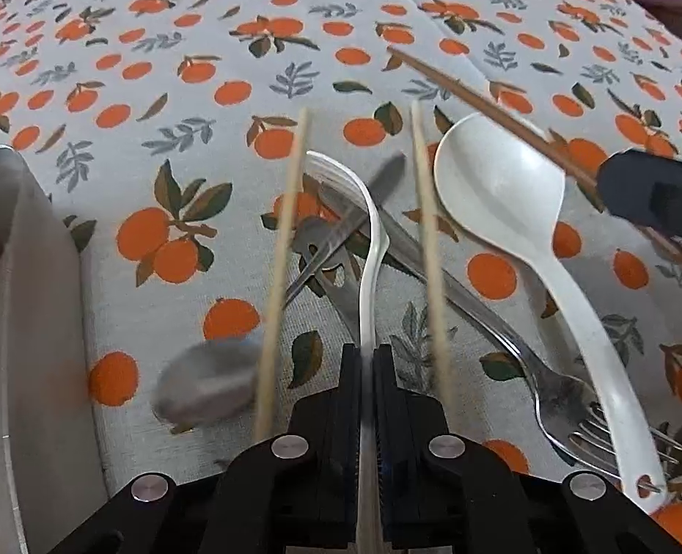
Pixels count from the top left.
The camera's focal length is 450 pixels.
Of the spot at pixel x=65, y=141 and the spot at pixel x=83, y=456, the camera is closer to the spot at pixel x=83, y=456.
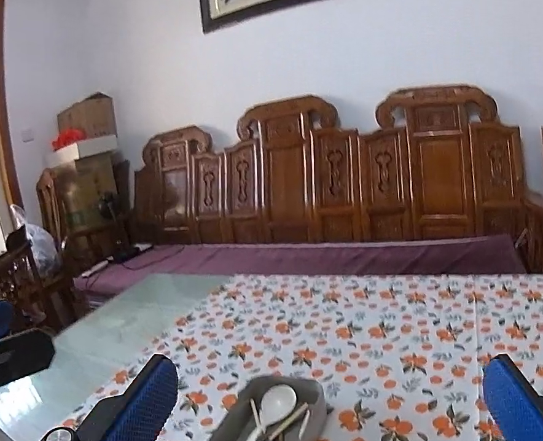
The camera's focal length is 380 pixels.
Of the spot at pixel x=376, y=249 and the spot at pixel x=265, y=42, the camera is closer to the spot at pixel x=376, y=249.
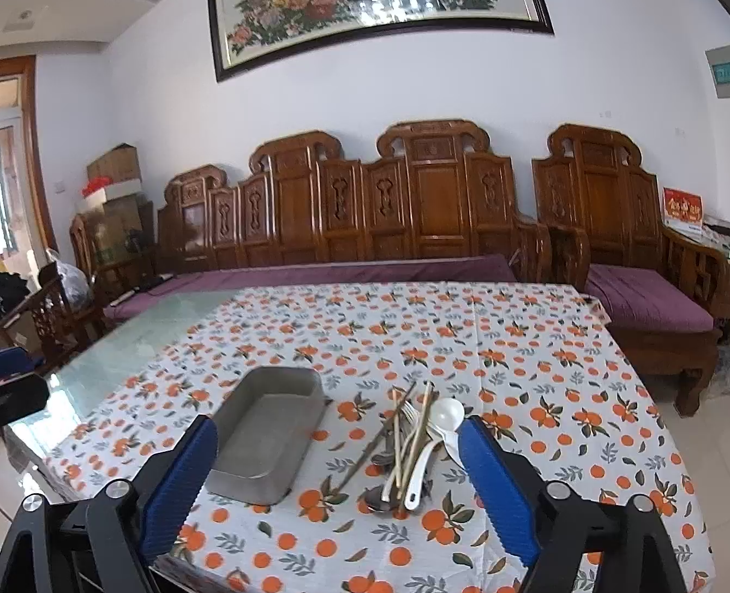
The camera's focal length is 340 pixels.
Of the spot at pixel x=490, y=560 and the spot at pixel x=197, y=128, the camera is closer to the spot at pixel x=490, y=560.
